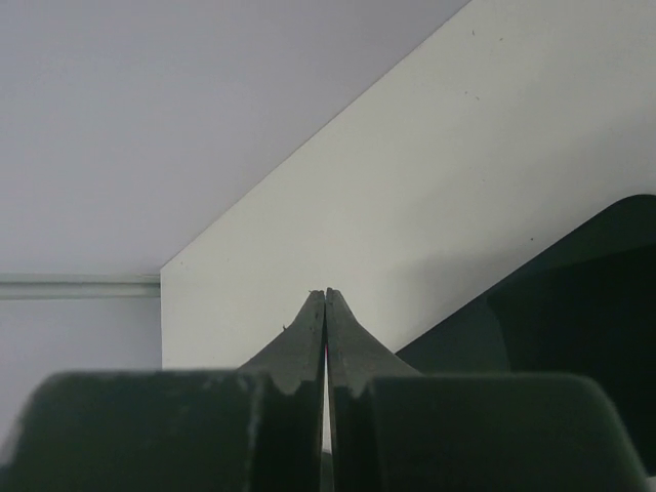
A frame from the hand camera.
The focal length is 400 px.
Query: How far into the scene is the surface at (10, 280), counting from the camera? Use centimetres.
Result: Somewhere near 51.4 cm.
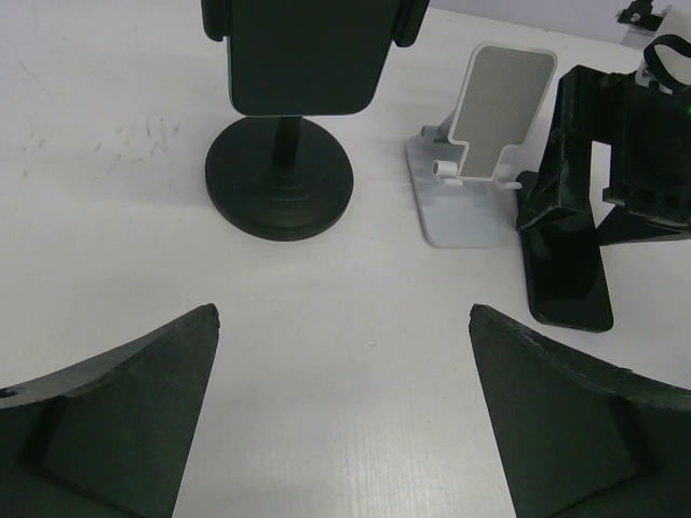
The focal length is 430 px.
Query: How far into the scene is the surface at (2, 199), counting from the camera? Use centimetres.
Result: Somewhere near 27.2 cm.
